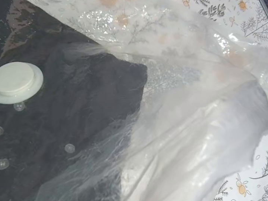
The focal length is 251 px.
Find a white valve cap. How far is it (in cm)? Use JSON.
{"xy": [13, 82], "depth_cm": 26.4}
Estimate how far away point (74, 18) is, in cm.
33.8
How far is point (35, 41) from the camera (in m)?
0.288
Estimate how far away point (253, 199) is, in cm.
38.7
